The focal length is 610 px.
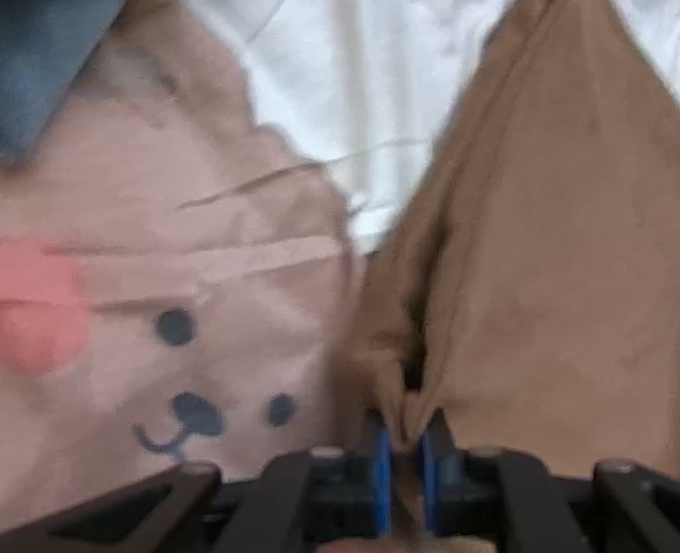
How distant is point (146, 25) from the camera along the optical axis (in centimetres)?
16.5

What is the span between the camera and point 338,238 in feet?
0.67

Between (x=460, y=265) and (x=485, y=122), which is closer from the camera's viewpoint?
(x=460, y=265)

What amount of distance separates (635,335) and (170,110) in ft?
0.85

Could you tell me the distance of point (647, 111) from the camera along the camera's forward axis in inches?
13.32

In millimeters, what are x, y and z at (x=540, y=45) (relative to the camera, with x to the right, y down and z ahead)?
(94, -111, 261)

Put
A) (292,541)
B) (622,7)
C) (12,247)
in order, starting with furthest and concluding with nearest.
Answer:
(622,7)
(12,247)
(292,541)

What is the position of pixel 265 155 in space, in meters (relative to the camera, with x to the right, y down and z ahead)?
(-0.024, -0.039, 0.189)

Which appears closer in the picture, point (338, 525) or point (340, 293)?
point (338, 525)

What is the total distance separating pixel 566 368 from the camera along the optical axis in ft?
0.83

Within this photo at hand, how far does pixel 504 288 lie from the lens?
22.8 centimetres

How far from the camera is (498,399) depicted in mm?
220

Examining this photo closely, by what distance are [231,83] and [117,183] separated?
0.05 meters

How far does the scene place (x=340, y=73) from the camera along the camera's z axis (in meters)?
0.20

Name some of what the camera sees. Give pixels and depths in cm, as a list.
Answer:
- white bedsheet [340, 36]: 20.3 cm
- brown garment [551, 198]: 25.6 cm

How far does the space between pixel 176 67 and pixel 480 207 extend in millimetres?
120

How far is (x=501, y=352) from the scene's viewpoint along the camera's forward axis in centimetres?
22.5

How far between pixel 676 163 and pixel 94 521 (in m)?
0.41
